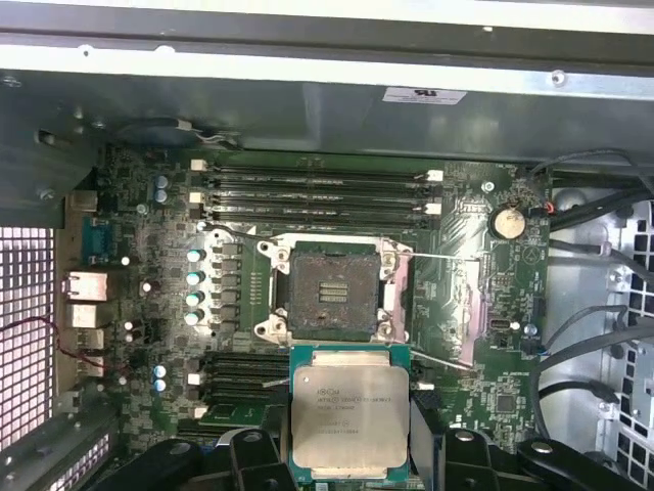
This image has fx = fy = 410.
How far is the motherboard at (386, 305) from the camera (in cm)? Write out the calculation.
Real span ~ 28.8 cm
Edges: (112, 300), (544, 308)
Span in the image = sqrt((544 - 112)**2 + (308 - 300)**2) = 432 px
Distance from the camera = focal length * real span / span in the image = 410 * 28.8 / 432 = 27.3 cm
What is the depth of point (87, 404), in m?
0.262
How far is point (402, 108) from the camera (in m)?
0.176
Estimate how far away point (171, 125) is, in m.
0.219
